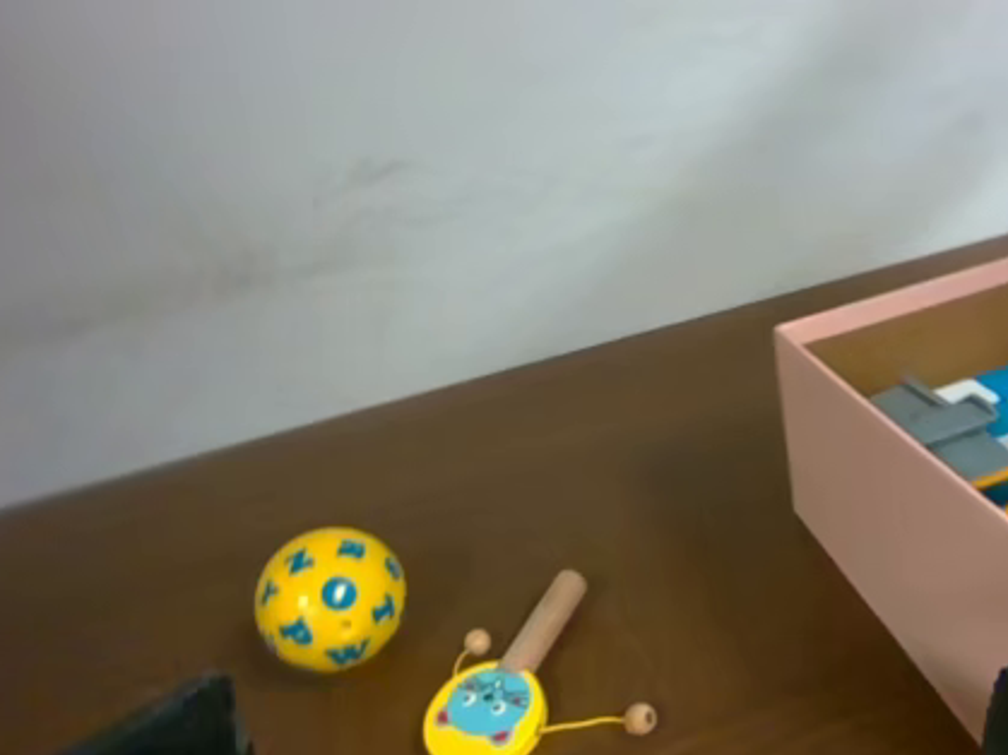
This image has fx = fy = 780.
Q1. If you faced the camera, which of your ears, right or left, would be nearer to the one-eyed yellow ball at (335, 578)?
A1. right

Q2. Which way does the one-eyed yellow ball travel if it's shoved outward, away from the photo's middle, right or left?
A2. left

